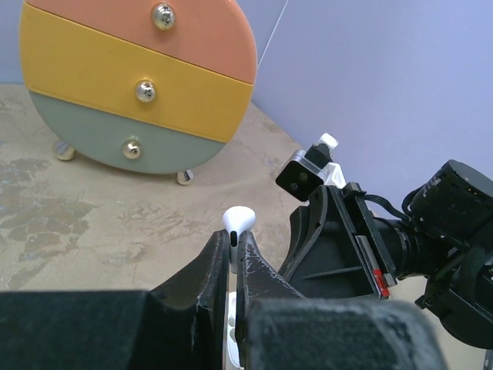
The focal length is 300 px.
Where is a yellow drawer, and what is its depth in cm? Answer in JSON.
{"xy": [78, 65], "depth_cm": 28.7}
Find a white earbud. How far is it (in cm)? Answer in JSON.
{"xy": [239, 219], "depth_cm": 14.1}
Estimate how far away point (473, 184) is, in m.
0.242
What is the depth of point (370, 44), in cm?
58.3
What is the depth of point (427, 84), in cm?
52.9
